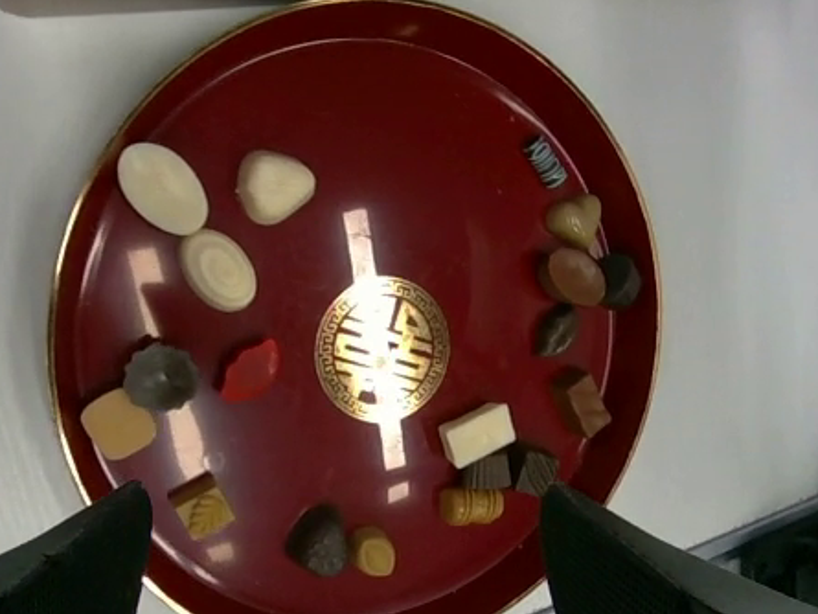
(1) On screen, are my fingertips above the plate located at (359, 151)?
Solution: no
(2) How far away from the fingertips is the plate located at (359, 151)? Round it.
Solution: 0.22 meters
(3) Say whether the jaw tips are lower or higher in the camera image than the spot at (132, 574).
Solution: higher
